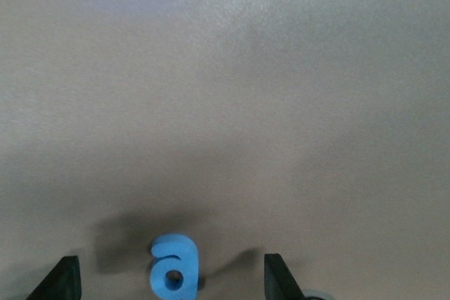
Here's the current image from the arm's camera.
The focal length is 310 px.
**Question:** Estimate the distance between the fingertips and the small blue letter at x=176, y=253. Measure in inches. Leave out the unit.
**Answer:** 0.6

